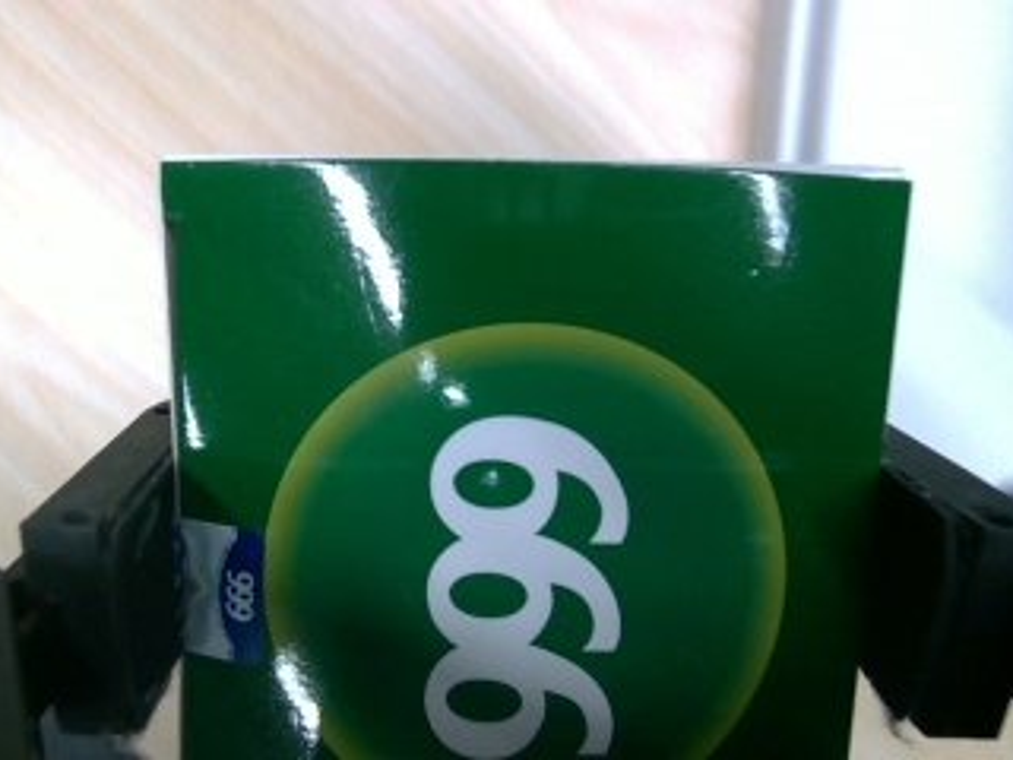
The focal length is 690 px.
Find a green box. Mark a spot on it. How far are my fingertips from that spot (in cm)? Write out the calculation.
Where the fingertips would meet: at (490, 419), depth ≈ 11.2 cm
Green box: at (533, 365), depth ≈ 6.3 cm
Forward = object depth - fingertip depth = 6.3 - 11.2 = -4.9 cm
Right of the fingertips ≈ 0.0 cm
Down from the fingertips ≈ -0.8 cm
Distance = √(forward² + right² + down²) = √((-4.9)² + 0.0² + (-0.8)²) = 5.0 cm
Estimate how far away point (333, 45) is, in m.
0.19
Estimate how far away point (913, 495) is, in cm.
6.5
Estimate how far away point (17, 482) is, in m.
0.20
